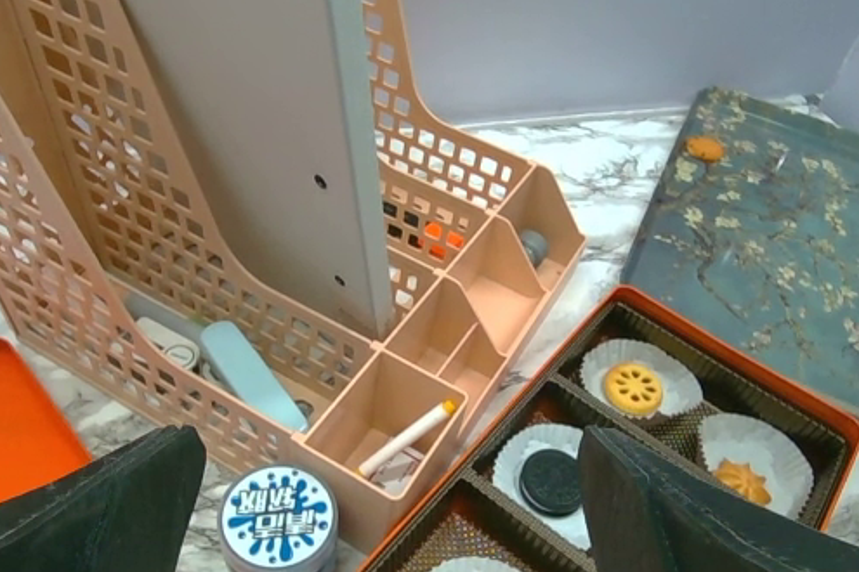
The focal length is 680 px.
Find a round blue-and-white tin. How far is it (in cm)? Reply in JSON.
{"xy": [278, 519], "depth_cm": 36.4}
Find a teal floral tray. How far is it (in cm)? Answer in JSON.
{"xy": [821, 229], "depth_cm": 68.9}
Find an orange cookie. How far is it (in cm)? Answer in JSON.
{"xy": [736, 475], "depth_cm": 48.3}
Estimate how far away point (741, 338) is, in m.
0.578
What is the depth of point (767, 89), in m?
0.864
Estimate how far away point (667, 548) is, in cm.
9.8
